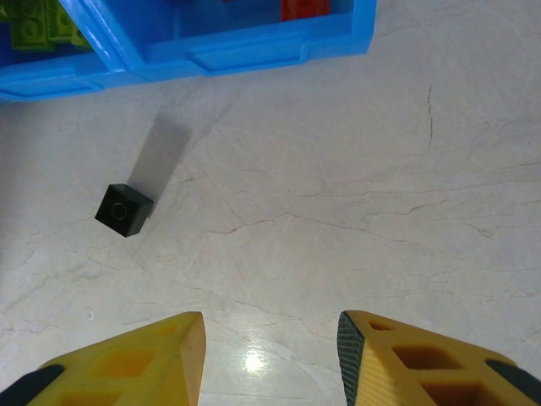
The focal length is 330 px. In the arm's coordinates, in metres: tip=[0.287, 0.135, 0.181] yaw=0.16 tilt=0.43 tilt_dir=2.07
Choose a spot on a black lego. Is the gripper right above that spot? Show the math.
Black lego: at (123, 209)
Spot straight below the gripper: (304, 238)
Offset right in the picture ≈ -0.140 m
Offset up in the picture ≈ 0.025 m
Picture right, in the arm's axes = (cos(yaw), sin(yaw)) = (cos(0.16), sin(0.16)) = (0.987, 0.159)
Picture up, in the arm's axes = (-sin(yaw), cos(yaw)) = (-0.159, 0.987)
Move = offset right × picture right + offset up × picture up = -0.140 × (0.987, 0.159) + 0.025 × (-0.159, 0.987) = (-0.142, 0.002) m
Target = tip + move = (0.287, 0.135) + (-0.142, 0.002) = (0.145, 0.137) m
Distance to move = √((-0.142)² + 0.002²) = 0.142 m
Lined up (within 0.02 m)? 0.142 ≥ 0.02, so no
